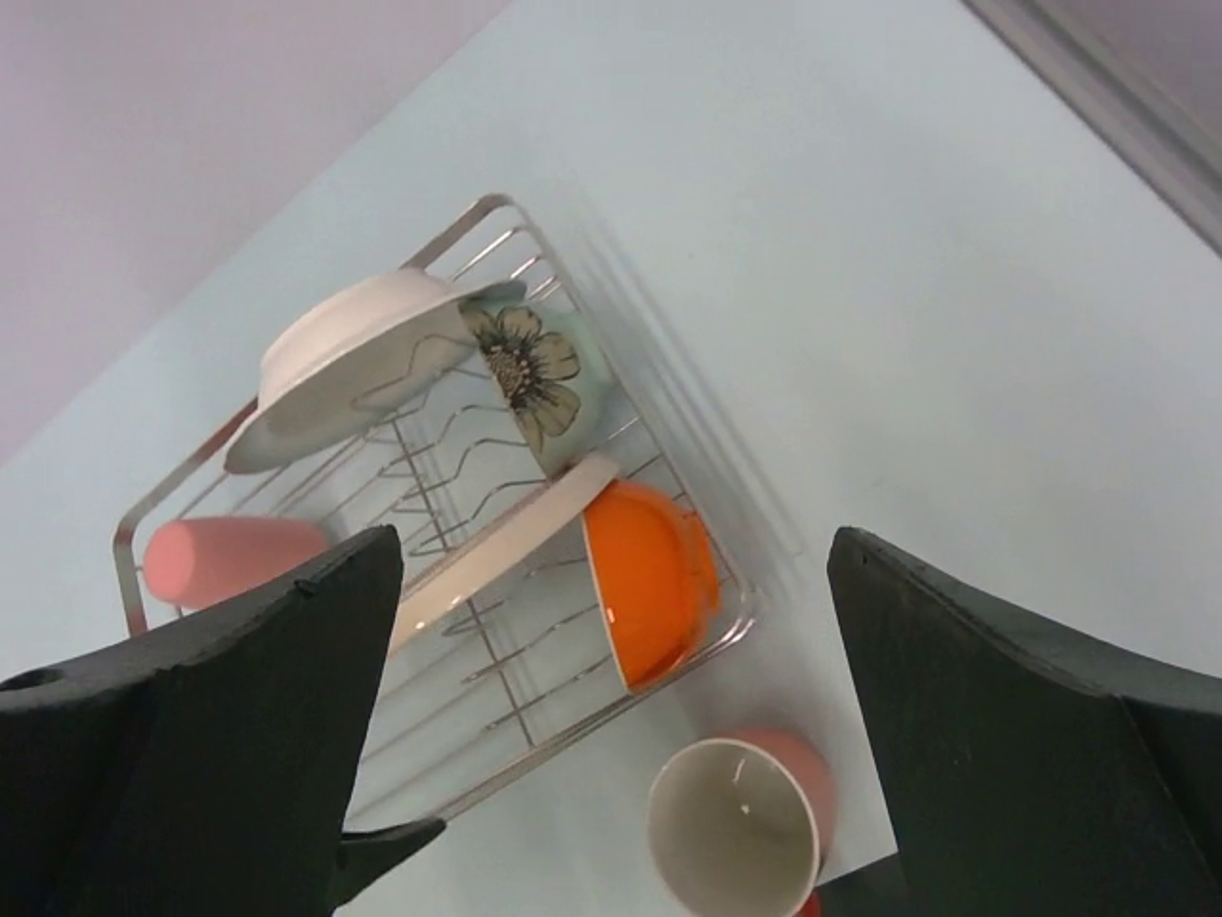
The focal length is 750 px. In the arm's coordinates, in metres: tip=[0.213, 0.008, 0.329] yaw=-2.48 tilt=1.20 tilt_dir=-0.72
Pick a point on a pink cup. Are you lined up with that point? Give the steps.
Pink cup: at (201, 562)
Where the gripper would land if lowered straight down: (869, 624)
Error right in the image ≈ -0.392 m
Error up in the image ≈ 0.045 m
Image right, in the arm's axes = (cos(yaw), sin(yaw)) = (cos(-2.48), sin(-2.48)) = (-0.789, -0.614)
Image up, in the arm's axes = (-sin(yaw), cos(yaw)) = (0.614, -0.789)
Move = error right × image right + error up × image up = -0.392 × (-0.789, -0.614) + 0.045 × (0.614, -0.789) = (0.337, 0.205) m
Goal = tip + move = (0.213, 0.008) + (0.337, 0.205) = (0.550, 0.213) m
Distance to move = √(0.337² + 0.205²) = 0.394 m
Lined up (within 0.02 m)? 0.394 ≥ 0.02, so no
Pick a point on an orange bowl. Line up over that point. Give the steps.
Orange bowl: at (652, 554)
Where the gripper would land if lowered straight down: (869, 624)
Error right in the image ≈ -0.078 m
Error up in the image ≈ 0.029 m
Image right, in the arm's axes = (cos(yaw), sin(yaw)) = (cos(-2.48), sin(-2.48)) = (-0.789, -0.614)
Image up, in the arm's axes = (-sin(yaw), cos(yaw)) = (0.614, -0.789)
Move = error right × image right + error up × image up = -0.078 × (-0.789, -0.614) + 0.029 × (0.614, -0.789) = (0.079, 0.025) m
Goal = tip + move = (0.213, 0.008) + (0.079, 0.025) = (0.292, 0.033) m
Distance to move = √(0.079² + 0.025²) = 0.083 m
Lined up before moving (within 0.02 m)? 0.083 ≥ 0.02, so no
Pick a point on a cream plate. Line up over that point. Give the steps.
Cream plate: at (548, 507)
Where the gripper would land if lowered straight down: (869, 624)
Error right in the image ≈ -0.115 m
Error up in the image ≈ 0.050 m
Image right, in the arm's axes = (cos(yaw), sin(yaw)) = (cos(-2.48), sin(-2.48)) = (-0.789, -0.614)
Image up, in the arm's axes = (-sin(yaw), cos(yaw)) = (0.614, -0.789)
Move = error right × image right + error up × image up = -0.115 × (-0.789, -0.614) + 0.050 × (0.614, -0.789) = (0.121, 0.031) m
Goal = tip + move = (0.213, 0.008) + (0.121, 0.031) = (0.334, 0.039) m
Distance to move = √(0.121² + 0.031²) = 0.125 m
Lined up before moving (within 0.02 m)? 0.125 ≥ 0.02, so no
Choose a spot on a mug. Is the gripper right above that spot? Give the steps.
Mug: at (745, 801)
Where the gripper would land if lowered straight down: (869, 624)
Error right in the image ≈ -0.076 m
Error up in the image ≈ -0.097 m
Image right, in the arm's axes = (cos(yaw), sin(yaw)) = (cos(-2.48), sin(-2.48)) = (-0.789, -0.614)
Image up, in the arm's axes = (-sin(yaw), cos(yaw)) = (0.614, -0.789)
Move = error right × image right + error up × image up = -0.076 × (-0.789, -0.614) + (-0.097) × (0.614, -0.789) = (0.000, 0.123) m
Goal = tip + move = (0.213, 0.008) + (0.000, 0.123) = (0.213, 0.131) m
Distance to move = √(0.000² + 0.123²) = 0.123 m
Lined up (within 0.02 m)? 0.123 ≥ 0.02, so no
